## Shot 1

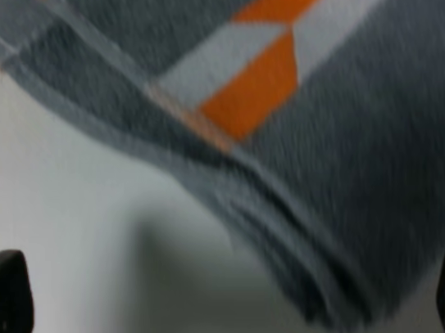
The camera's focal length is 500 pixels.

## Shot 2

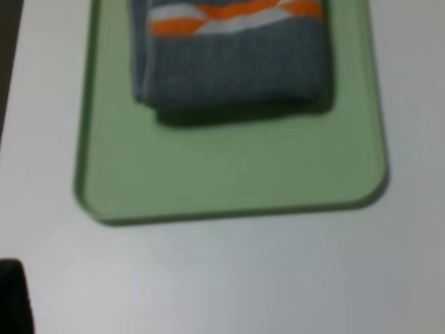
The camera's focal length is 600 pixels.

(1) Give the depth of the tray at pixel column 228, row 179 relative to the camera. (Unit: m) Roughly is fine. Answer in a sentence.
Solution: The camera is 0.51 m from the tray at pixel column 228, row 179.
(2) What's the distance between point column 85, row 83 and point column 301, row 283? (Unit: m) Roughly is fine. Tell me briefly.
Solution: Around 0.27 m.
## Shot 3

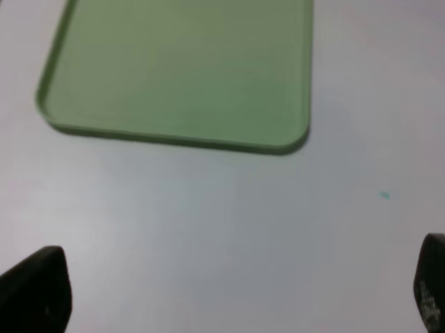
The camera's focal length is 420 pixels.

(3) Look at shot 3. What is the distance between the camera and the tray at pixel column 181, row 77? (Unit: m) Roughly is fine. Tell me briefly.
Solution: Around 0.43 m.
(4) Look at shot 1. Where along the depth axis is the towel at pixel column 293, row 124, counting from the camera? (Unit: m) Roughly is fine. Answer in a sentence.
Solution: It's roughly 0.18 m from the lens.
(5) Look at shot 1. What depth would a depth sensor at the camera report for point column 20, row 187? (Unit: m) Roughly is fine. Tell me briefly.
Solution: About 0.18 m.
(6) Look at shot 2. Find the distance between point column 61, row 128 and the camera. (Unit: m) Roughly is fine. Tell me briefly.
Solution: Roughly 0.55 m.
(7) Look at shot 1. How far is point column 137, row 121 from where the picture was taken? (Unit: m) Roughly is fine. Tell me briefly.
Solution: 0.17 m or so.
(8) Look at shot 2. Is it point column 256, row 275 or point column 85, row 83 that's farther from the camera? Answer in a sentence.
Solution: Point column 85, row 83 is farther.
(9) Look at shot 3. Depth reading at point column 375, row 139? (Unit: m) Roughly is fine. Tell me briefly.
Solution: 0.42 m, roughly.
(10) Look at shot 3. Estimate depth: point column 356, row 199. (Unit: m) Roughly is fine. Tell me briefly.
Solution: Somewhere near 0.39 m.
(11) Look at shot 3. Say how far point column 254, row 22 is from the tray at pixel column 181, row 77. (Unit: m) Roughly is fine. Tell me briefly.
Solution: 0.11 m or so.
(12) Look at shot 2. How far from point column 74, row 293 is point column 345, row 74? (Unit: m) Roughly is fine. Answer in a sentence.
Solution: The distance is about 0.29 m.
